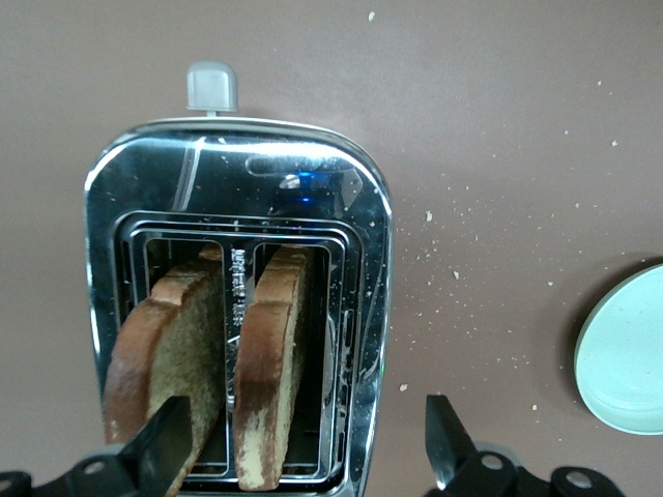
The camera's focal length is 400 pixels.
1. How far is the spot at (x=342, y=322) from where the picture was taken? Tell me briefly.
Seen from the camera, the spot at (x=342, y=322) lies at a depth of 20.4cm.
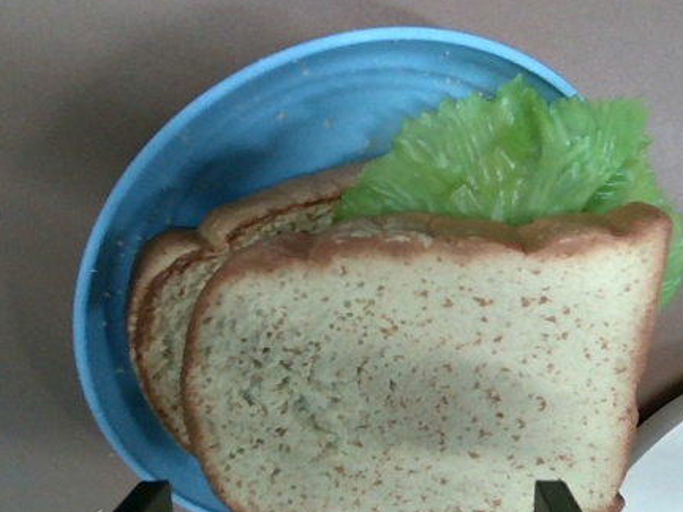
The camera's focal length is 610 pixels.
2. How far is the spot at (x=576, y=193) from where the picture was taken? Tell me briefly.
Seen from the camera, the spot at (x=576, y=193) lies at a depth of 16.0cm.
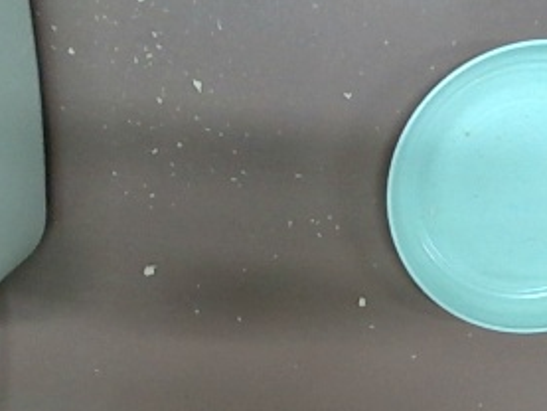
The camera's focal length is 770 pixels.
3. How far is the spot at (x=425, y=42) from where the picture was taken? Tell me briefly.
Seen from the camera, the spot at (x=425, y=42) lies at a depth of 49.4cm.
